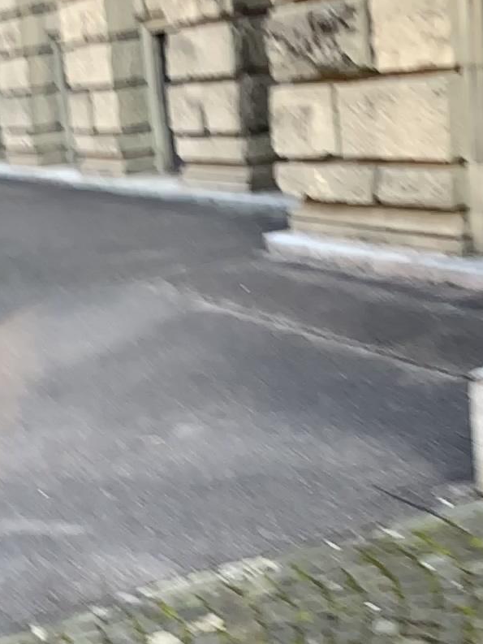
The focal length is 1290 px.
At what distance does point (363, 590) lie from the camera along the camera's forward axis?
3652 mm

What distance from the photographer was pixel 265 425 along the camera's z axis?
497 cm

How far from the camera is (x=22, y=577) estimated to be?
392cm

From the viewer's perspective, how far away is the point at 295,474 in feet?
14.8
